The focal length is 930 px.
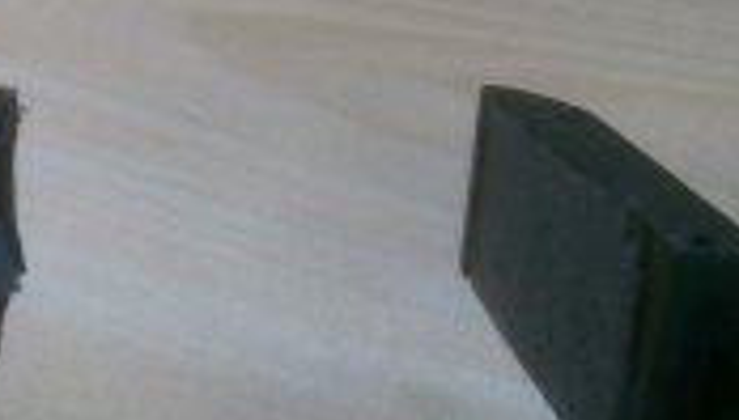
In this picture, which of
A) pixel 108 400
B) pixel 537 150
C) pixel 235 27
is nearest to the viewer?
pixel 537 150

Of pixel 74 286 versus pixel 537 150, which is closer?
pixel 537 150

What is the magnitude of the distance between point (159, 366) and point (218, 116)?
0.047 metres

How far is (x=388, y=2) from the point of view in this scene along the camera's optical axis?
0.587 ft

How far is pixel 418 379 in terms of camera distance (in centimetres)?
15.1

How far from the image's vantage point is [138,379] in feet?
0.490

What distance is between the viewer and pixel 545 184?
93 millimetres

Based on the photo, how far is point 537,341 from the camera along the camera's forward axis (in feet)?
0.315

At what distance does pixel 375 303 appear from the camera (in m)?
0.156

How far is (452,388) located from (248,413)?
0.031 meters

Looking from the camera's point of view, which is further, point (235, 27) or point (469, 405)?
point (235, 27)

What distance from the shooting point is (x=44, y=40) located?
174 mm

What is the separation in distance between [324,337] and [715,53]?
0.085 metres

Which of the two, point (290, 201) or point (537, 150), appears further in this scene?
point (290, 201)

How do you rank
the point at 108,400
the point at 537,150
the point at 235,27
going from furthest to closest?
the point at 235,27 > the point at 108,400 > the point at 537,150

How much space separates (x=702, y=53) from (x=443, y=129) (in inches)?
1.85

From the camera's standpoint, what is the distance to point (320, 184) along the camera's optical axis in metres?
0.163

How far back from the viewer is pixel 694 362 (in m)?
0.079

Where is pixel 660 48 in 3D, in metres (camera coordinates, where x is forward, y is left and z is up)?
(0.175, -0.050, 0.029)

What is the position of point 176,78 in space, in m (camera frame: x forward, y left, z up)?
(0.171, 0.036, 0.025)

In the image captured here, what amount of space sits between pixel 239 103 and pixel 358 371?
0.052 meters

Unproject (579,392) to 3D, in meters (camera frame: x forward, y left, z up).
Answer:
(0.089, -0.017, -0.015)

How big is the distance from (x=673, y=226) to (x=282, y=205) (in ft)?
0.299
